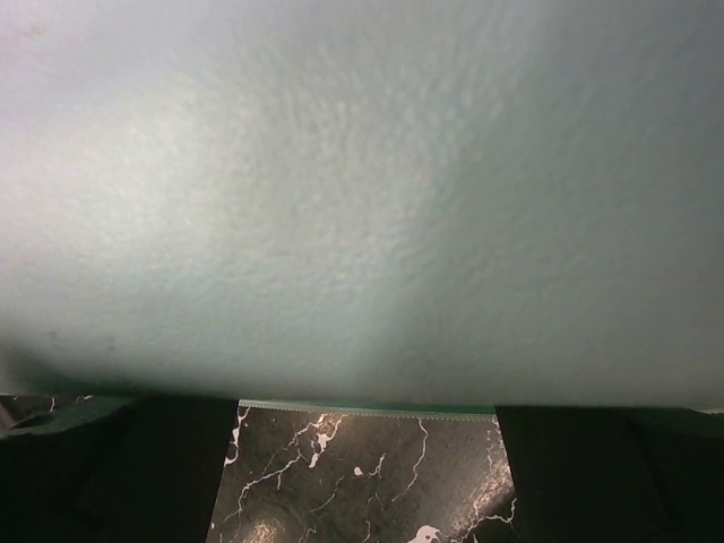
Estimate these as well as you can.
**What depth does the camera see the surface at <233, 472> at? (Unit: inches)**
12.8 inches

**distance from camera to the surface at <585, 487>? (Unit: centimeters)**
8.0 centimeters

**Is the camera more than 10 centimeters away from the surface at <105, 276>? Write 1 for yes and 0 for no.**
0

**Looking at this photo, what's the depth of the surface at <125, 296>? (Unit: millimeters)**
66 millimeters

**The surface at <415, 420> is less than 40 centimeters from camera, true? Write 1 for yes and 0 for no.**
1

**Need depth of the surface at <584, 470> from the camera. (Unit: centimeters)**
8.0 centimeters

